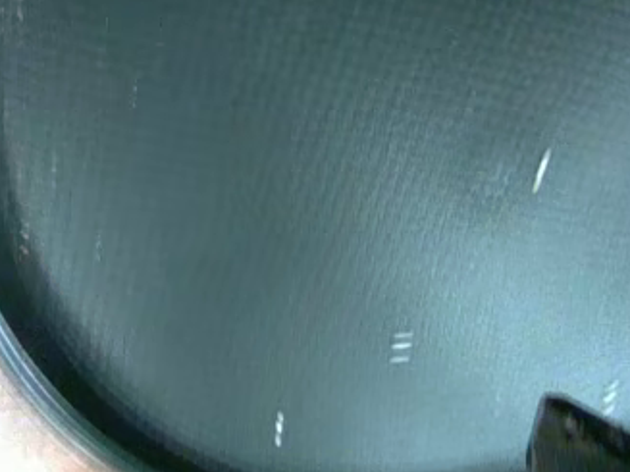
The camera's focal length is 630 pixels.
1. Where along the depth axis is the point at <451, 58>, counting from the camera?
Approx. 195mm.
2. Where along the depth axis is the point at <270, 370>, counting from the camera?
Approx. 246mm.
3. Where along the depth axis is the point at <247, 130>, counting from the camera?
Approx. 194mm.
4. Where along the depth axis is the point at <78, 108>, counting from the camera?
Approx. 180mm.
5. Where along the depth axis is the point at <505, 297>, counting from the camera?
Approx. 247mm.
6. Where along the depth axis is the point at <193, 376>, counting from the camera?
Approx. 241mm.
